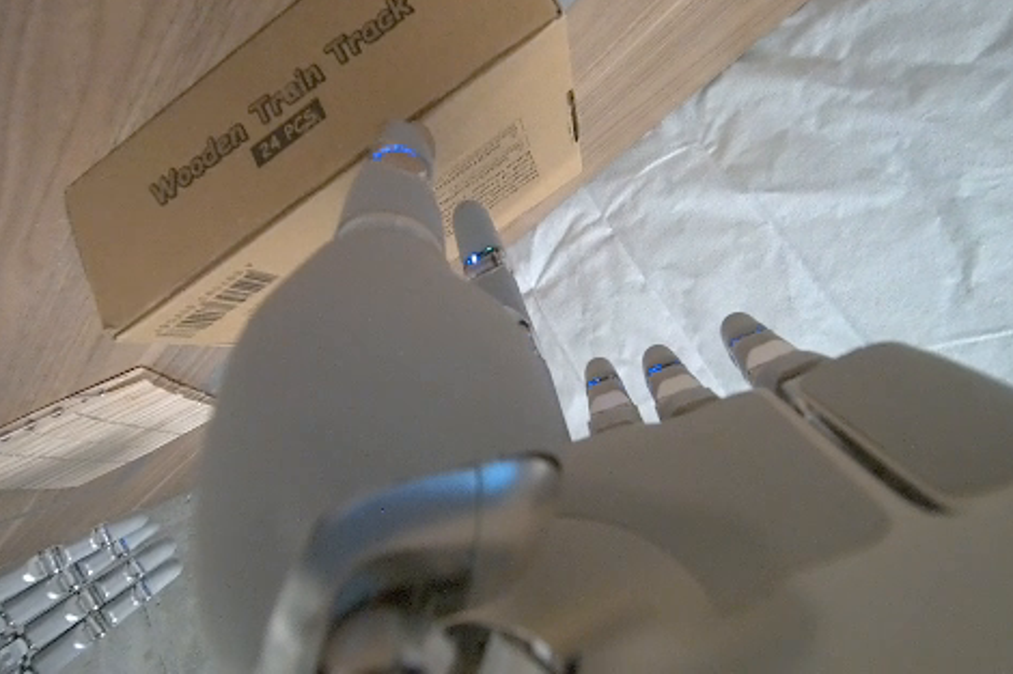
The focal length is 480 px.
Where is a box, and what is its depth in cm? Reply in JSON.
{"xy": [419, 39], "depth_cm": 16.8}
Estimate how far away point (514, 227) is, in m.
0.529
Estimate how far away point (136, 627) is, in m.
0.714
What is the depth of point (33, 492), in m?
0.467
